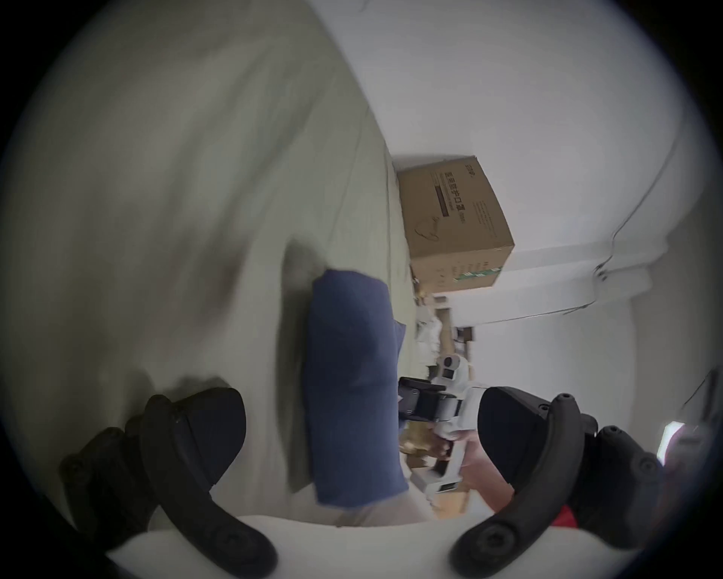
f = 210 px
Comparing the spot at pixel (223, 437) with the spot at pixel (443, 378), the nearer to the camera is the spot at pixel (223, 437).
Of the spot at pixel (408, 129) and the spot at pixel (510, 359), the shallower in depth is the spot at pixel (408, 129).
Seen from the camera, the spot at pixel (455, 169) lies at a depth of 38.8 inches.
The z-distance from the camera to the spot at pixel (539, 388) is 89.8 inches.
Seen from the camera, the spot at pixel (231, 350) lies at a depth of 3.6 inches.
